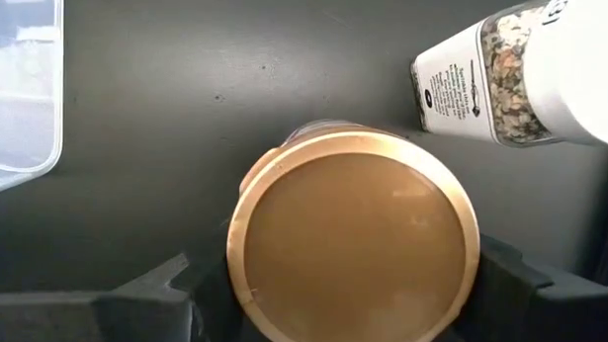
### What is the distance between the camera and the white-lidded jar near (494, 86)? Use millimetres.
97 mm.

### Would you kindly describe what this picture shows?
A gripper is positioned around a container with a round brown lid on a dark surface, with a seasoning jar and part of a clear plastic container nearby.

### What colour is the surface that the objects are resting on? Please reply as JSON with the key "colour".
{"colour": "dark grey"}

### Estimate, in the real 3D scene, the distance from the tan-lidded jar near (355, 251) to the white-lidded jar near (494, 86). Use millimetres.
68 mm.

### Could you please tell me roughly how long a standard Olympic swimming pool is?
A standard Olympic swimming pool is 50 metres long.

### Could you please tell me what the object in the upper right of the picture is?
A jar of seasoning

### How far is the tan-lidded jar near (355, 251) from where the picture was taken? Use millimetres.
78 mm.

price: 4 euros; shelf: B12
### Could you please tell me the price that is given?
4 euros

